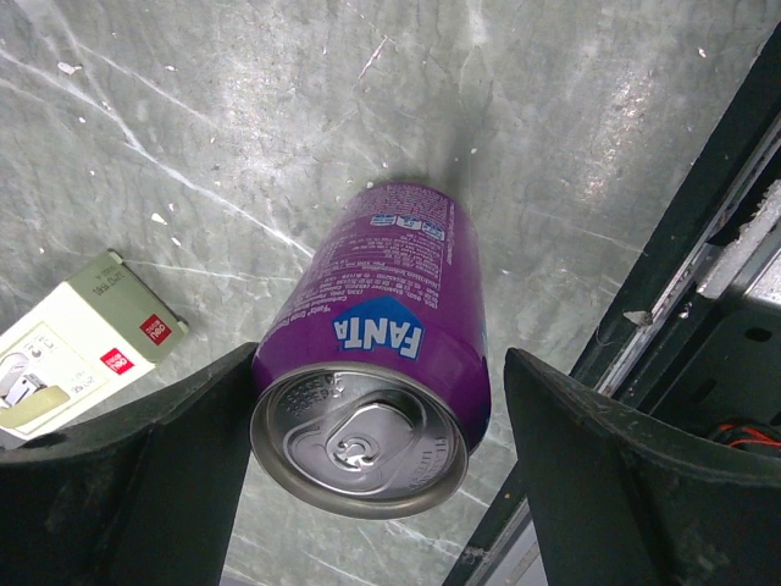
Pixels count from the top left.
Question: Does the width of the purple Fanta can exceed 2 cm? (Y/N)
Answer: Y

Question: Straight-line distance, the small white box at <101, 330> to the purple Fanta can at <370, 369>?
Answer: Estimated: 17.0 cm.

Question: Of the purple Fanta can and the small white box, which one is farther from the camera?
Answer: The small white box is the farther one.

